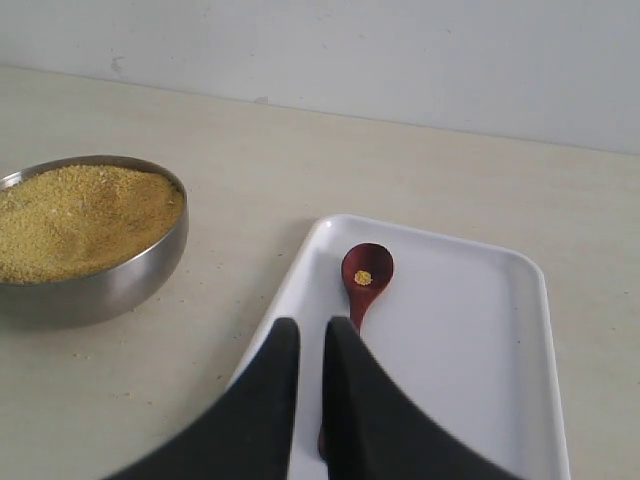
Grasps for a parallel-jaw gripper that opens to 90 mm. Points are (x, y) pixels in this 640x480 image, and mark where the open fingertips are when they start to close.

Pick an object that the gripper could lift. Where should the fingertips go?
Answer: [[327, 282], [405, 288]]

